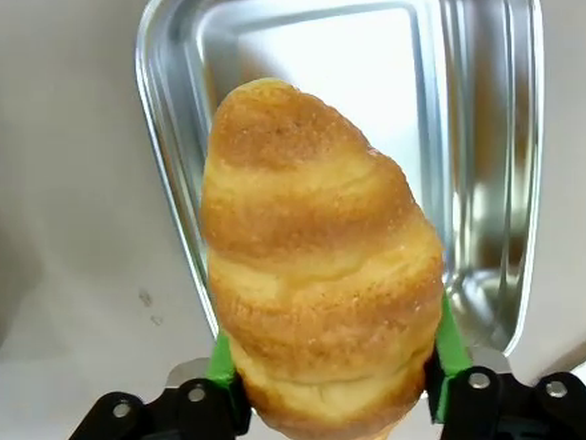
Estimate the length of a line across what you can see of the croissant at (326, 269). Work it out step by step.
Actual span ≈ 5.3 cm
Edges: (208, 277), (442, 262)
Apparent span = √((442 − 208)² + (277 − 262)²) = 234 px
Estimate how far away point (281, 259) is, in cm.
9.7
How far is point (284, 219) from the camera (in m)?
0.10
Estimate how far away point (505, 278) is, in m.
0.20
